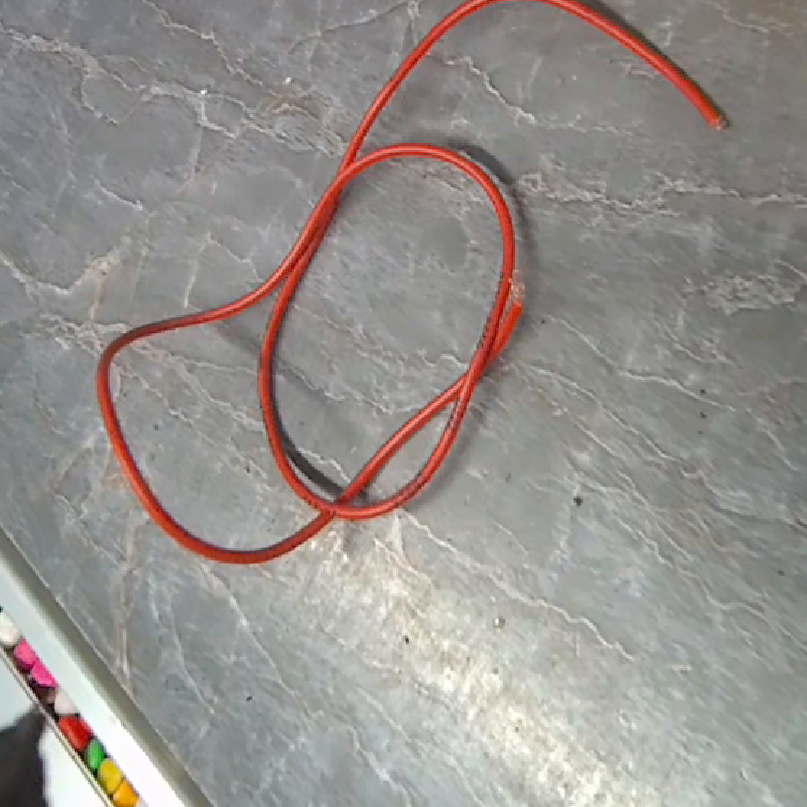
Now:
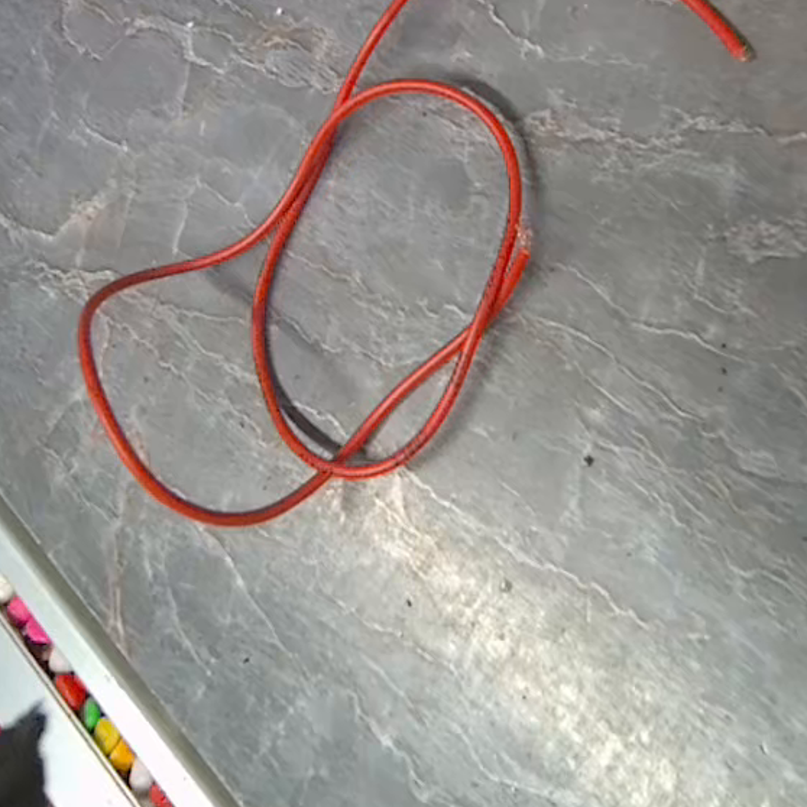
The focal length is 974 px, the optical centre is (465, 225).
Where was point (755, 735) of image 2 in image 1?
[735, 761]
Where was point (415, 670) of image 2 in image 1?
[413, 704]
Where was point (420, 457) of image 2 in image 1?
[418, 499]
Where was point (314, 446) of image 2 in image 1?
[317, 489]
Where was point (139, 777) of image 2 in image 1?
out of view
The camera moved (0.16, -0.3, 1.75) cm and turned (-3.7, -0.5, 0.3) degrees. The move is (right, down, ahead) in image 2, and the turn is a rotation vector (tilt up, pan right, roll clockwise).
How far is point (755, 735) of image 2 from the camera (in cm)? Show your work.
Same point in image 1: (735, 761)
Lens distortion: small, but non-square pixels can throw off triangulation
Depth ≈ 20.0 cm
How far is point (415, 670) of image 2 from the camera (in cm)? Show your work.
Same point in image 1: (413, 704)
Lens distortion: small, but non-square pixels can throw off triangulation
Depth ≈ 23.4 cm
